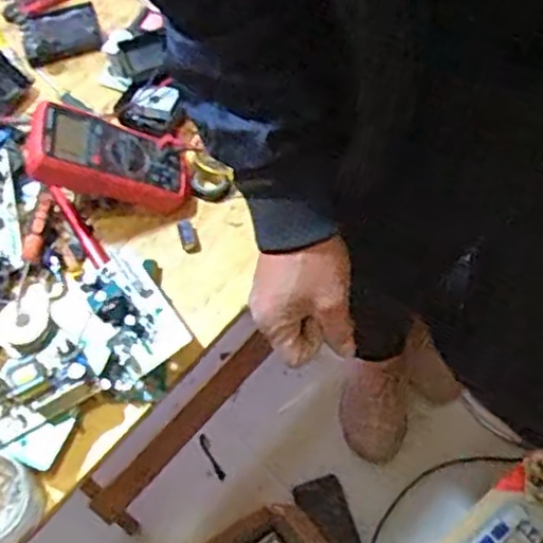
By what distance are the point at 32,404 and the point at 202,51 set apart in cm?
39.9

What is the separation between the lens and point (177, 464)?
1.217 m

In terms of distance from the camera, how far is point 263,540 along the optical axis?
1.126 m

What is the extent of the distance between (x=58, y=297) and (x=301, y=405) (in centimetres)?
59.9

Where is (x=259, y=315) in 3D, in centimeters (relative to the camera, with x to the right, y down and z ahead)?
(-0.9, 3.3, 53.6)

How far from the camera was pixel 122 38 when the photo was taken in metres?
0.927

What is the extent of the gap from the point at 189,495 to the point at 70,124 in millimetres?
671

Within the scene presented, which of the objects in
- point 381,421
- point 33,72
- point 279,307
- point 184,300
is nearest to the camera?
point 279,307

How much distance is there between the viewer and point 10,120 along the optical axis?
92.5 cm

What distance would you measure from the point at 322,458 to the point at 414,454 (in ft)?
0.512

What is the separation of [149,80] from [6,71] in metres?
0.223

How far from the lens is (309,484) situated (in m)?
1.215

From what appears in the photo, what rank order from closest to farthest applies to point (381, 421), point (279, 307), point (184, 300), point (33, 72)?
point (279, 307) → point (184, 300) → point (33, 72) → point (381, 421)

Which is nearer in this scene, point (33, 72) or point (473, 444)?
point (33, 72)

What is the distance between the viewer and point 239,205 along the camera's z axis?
0.856 metres

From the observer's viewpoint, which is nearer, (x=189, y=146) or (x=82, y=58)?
(x=189, y=146)

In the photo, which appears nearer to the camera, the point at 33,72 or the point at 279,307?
the point at 279,307

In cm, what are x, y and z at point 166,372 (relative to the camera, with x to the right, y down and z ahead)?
(-11.1, 10.5, 75.0)

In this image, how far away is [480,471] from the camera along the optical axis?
3.843ft

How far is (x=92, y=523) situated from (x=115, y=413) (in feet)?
1.613

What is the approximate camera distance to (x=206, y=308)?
793 millimetres

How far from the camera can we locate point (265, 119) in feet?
1.579

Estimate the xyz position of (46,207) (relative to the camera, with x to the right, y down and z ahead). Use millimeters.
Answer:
(-269, -76, 833)
